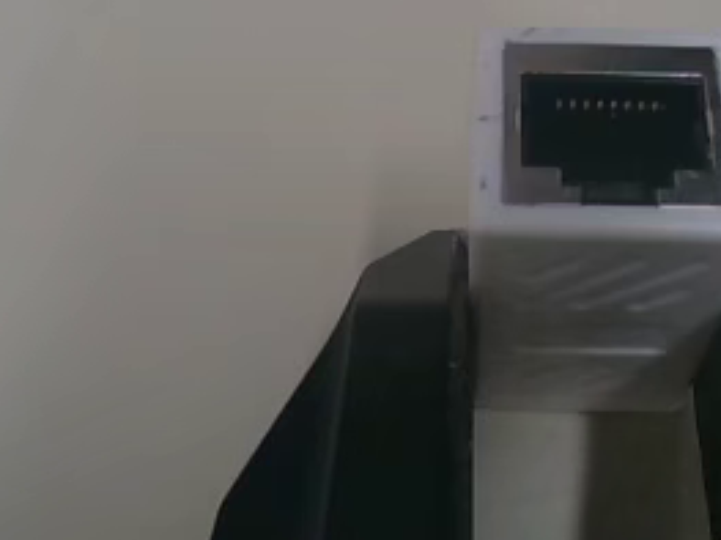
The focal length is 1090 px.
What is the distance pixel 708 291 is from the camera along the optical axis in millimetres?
81

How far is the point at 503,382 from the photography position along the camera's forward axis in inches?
3.73

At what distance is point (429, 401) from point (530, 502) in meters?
0.030

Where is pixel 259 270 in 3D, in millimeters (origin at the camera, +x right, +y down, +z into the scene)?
(-10, 0, 112)

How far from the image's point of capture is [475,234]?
7.8cm

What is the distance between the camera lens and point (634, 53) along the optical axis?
0.082 meters

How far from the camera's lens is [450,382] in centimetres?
7.3

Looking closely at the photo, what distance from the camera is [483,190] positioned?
0.078 meters

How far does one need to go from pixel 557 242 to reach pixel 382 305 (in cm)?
1.4

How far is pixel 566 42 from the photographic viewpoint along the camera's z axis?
0.271 ft

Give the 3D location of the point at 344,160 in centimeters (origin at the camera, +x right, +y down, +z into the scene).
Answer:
(-0.2, -1.2, 11.8)

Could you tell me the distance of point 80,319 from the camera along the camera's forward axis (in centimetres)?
11.1

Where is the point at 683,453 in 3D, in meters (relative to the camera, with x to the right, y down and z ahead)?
(0.029, 0.017, 0.098)

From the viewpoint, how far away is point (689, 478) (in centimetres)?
9.7
